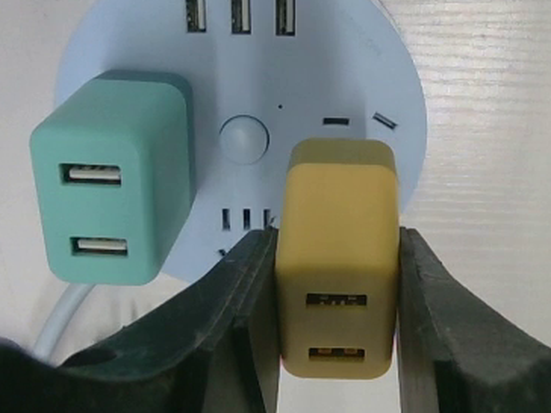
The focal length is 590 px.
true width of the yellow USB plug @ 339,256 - 0.024 metres
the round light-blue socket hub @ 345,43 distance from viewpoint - 0.162 metres
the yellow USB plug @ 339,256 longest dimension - 0.054 metres
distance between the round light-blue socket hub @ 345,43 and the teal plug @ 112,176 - 0.070 metres
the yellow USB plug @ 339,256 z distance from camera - 0.118 metres
